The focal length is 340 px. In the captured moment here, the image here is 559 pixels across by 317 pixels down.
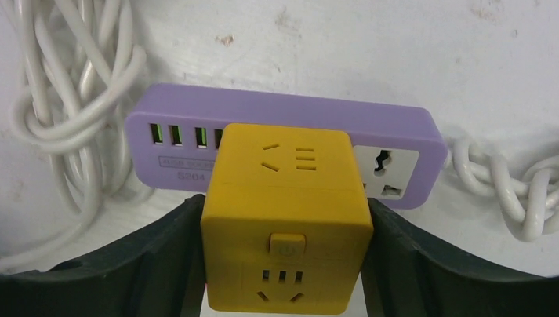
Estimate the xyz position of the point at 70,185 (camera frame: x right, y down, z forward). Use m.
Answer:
(-0.131, 0.017, 0.215)

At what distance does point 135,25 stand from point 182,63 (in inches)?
1.41

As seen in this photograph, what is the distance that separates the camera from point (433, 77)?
20.8cm

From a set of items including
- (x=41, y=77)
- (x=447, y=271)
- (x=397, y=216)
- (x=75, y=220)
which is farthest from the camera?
(x=75, y=220)

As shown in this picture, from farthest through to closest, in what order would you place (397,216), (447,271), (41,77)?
(41,77) → (397,216) → (447,271)

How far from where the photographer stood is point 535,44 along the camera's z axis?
0.674 ft

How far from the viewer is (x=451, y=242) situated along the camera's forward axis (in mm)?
217

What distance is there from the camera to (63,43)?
0.187 metres

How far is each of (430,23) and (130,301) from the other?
0.706ft

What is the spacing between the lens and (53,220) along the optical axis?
0.218 meters

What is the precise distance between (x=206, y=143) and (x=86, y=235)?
11.9 centimetres

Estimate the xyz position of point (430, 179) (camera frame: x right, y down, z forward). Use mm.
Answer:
(75, 10, 166)

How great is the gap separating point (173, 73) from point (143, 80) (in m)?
0.019

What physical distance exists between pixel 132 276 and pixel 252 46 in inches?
6.56

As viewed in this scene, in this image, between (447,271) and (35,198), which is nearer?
(447,271)

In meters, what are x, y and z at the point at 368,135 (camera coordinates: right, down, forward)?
(0.041, -0.011, 0.154)

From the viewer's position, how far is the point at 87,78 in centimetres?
18.4

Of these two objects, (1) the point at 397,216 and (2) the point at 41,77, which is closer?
(1) the point at 397,216

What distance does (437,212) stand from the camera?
0.215m

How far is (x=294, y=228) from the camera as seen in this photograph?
0.365 feet

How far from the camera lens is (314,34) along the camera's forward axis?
206 millimetres

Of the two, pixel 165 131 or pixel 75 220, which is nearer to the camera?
pixel 165 131

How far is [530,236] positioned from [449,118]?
0.262 ft
